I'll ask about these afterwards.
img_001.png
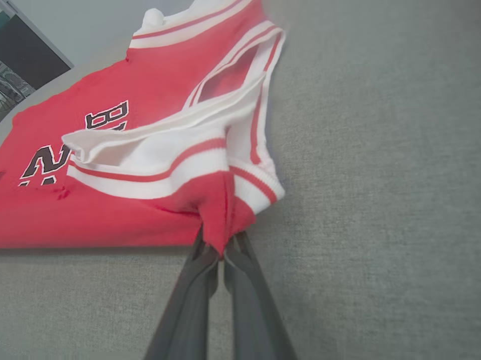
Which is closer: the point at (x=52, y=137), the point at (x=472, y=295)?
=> The point at (x=472, y=295).
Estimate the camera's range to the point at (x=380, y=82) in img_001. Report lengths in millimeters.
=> Approx. 146 mm.
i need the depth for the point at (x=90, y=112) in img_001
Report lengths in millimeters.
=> Approx. 243 mm.
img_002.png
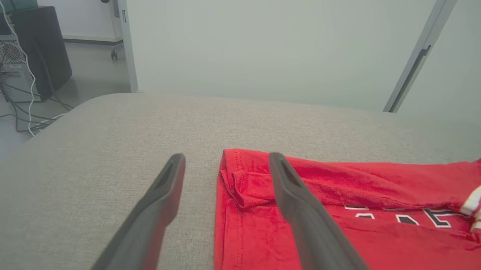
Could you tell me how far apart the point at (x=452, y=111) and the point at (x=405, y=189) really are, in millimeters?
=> Approx. 895 mm.
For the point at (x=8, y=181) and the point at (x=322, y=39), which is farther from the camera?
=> The point at (x=322, y=39).
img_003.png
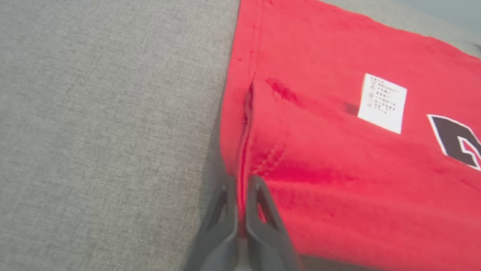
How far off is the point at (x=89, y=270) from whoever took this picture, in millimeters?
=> Approx. 116 mm.
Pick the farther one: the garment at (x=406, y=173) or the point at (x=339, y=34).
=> The point at (x=339, y=34).
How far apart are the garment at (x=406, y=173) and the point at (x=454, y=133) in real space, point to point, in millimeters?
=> Approx. 68 mm.
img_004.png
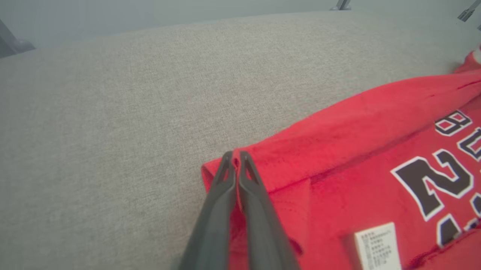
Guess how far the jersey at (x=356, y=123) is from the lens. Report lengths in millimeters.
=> Approx. 153 mm.
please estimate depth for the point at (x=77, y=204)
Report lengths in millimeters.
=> Approx. 121 mm.
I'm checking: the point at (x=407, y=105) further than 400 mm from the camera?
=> No.
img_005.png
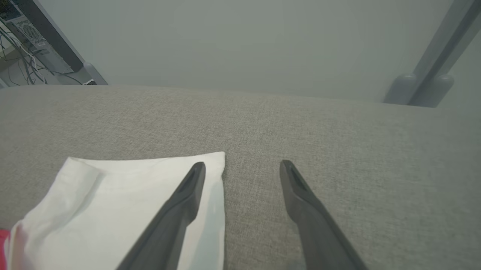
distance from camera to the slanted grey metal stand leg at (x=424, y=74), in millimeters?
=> Approx. 329 mm.
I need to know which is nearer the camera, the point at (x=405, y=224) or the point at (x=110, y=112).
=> The point at (x=405, y=224).
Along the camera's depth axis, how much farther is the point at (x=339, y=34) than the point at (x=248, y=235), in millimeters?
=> Approx. 206 mm.
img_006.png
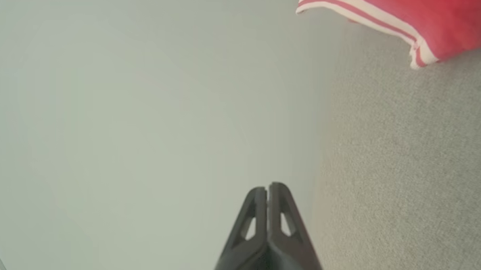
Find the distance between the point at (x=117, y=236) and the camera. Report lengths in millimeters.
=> Approx. 877 mm.
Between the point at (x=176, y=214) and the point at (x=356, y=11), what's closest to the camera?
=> The point at (x=356, y=11).
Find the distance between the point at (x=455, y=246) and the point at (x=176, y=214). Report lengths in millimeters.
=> Approx. 750 mm.
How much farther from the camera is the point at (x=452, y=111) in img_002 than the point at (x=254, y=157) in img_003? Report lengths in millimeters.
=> 732 mm.
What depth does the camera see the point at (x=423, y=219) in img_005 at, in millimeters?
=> Approx. 119 mm.
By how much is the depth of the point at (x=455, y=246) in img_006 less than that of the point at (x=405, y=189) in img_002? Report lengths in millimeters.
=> 76 mm.
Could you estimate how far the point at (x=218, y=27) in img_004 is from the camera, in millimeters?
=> Approx. 270 mm.
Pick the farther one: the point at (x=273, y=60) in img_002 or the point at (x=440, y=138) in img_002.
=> The point at (x=273, y=60) in img_002.
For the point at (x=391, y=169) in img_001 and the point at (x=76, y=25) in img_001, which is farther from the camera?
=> The point at (x=76, y=25) in img_001.
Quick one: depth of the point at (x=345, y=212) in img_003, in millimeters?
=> Approx. 119 mm.
